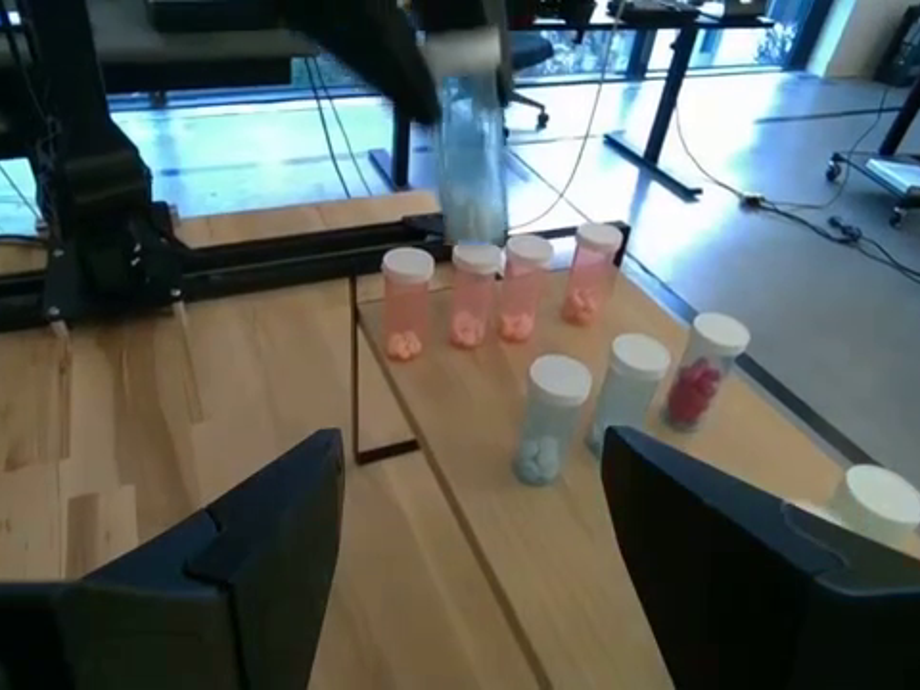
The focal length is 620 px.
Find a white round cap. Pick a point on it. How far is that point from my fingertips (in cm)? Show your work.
Where the fingertips would meet: at (485, 450), depth ≈ 10.9 cm
White round cap: at (558, 372), depth ≈ 26.9 cm
Ahead = object depth - fingertip depth = 26.9 - 10.9 = 16.0 cm
Right of the fingertips ≈ 4.7 cm
Down from the fingertips ≈ -0.6 cm
Distance = √(ahead² + right² + down²) = √(16.0² + 4.7² + (-0.6)²) = 16.7 cm
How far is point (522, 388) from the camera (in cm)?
35.0
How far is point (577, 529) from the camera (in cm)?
27.8
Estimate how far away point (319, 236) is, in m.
0.718
